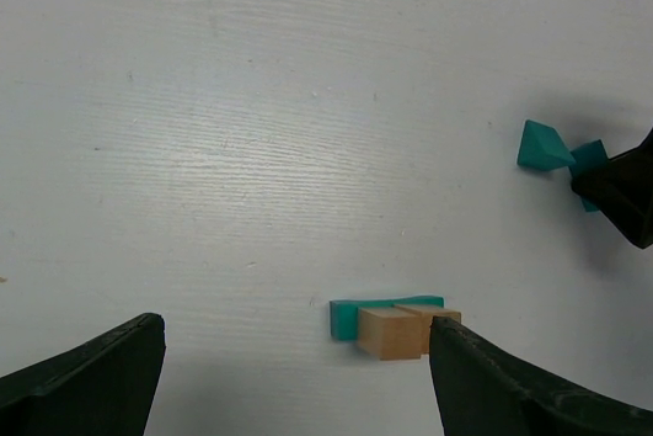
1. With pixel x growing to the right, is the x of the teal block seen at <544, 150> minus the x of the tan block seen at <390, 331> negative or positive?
Positive.
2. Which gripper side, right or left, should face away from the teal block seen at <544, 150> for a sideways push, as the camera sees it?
Left.
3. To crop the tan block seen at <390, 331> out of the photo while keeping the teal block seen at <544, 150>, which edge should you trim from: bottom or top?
Bottom.
